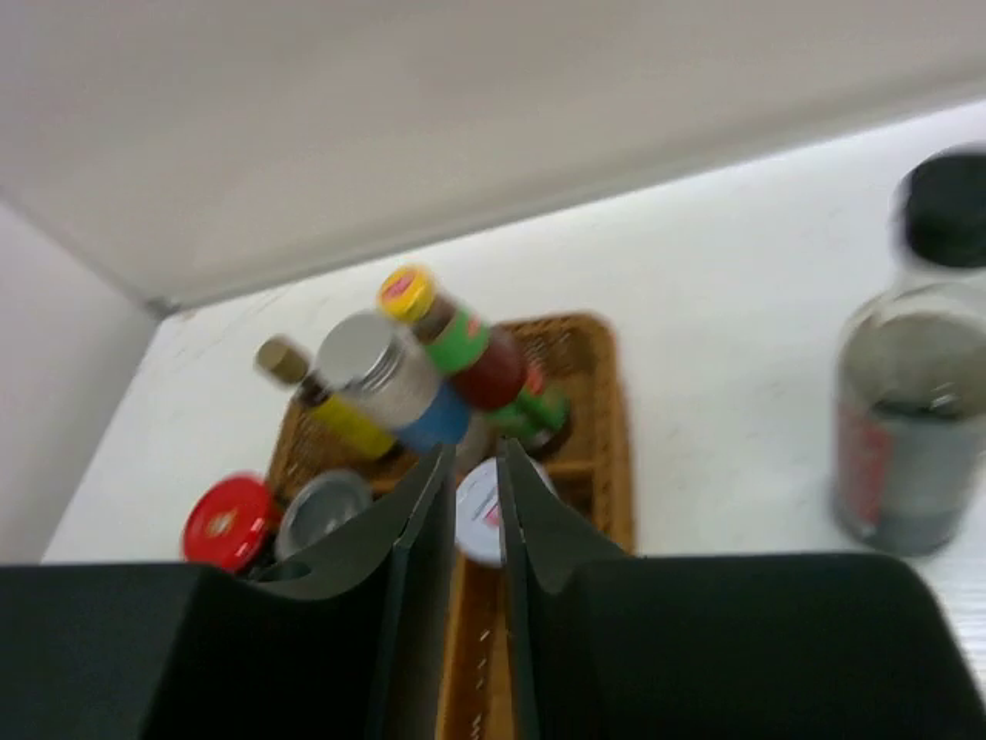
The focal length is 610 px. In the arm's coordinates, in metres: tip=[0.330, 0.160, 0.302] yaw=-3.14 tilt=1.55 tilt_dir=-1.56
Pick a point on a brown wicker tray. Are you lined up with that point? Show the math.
Brown wicker tray: pixel (573, 346)
Where the gripper would land if lowered straight down: (690, 681)
Gap right in the picture: about -0.033 m
Gap up in the picture: about 0.230 m
Picture right, in the arm's axes = (cos(yaw), sin(yaw)) = (cos(-3.14), sin(-3.14)) = (-1.000, -0.002)
Picture up, in the arm's axes = (-sin(yaw), cos(yaw)) = (0.002, -1.000)
Move = gap right * picture right + gap up * picture up = -0.033 * (-1.000, -0.002) + 0.230 * (0.002, -1.000) = (0.033, -0.230) m
Goal = tip + move = (0.330, 0.160) + (0.033, -0.230) = (0.363, -0.070) m
Length of the move = sqrt(0.033^2 + (-0.230)^2) = 0.232 m
Lined up (within 0.02 m)? 0.232 >= 0.02, so no
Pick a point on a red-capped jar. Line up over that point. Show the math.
Red-capped jar: pixel (231, 528)
Where the gripper would land if lowered straight down: (690, 681)
Gap right in the picture: about -0.231 m
Gap up in the picture: about 0.079 m
Picture right, in the arm's axes = (cos(yaw), sin(yaw)) = (cos(-3.14), sin(-3.14)) = (-1.000, -0.002)
Picture up, in the arm's axes = (-sin(yaw), cos(yaw)) = (0.002, -1.000)
Move = gap right * picture right + gap up * picture up = -0.231 * (-1.000, -0.002) + 0.079 * (0.002, -1.000) = (0.231, -0.079) m
Goal = tip + move = (0.330, 0.160) + (0.231, -0.079) = (0.561, 0.081) m
Length of the move = sqrt(0.231^2 + (-0.079)^2) = 0.244 m
Lined up before the move (within 0.02 m)? 0.244 >= 0.02, so no
